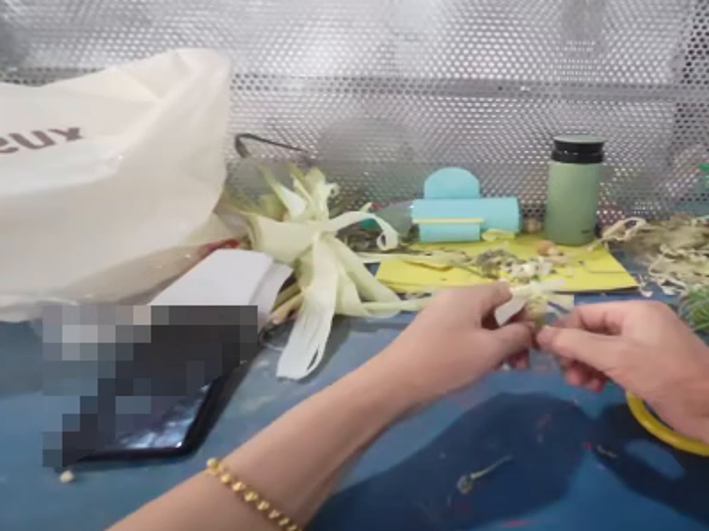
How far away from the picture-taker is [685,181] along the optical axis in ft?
2.815

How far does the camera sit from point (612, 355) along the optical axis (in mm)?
286

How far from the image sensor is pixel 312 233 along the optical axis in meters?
0.560

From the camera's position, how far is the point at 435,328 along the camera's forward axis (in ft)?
1.034

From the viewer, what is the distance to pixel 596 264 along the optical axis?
0.619m

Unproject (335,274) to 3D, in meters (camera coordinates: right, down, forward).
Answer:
(-0.012, 0.010, 0.523)

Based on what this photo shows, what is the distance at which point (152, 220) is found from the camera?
21.30 inches

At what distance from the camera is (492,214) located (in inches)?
27.74

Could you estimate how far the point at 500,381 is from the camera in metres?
0.423

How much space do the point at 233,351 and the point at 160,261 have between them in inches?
6.55

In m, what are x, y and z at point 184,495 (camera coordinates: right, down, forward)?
(-0.064, 0.124, 0.270)

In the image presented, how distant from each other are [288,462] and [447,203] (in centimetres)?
53.0

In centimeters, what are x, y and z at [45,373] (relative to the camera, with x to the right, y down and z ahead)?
(-20.6, 9.7, 47.5)

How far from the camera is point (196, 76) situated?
1.618ft
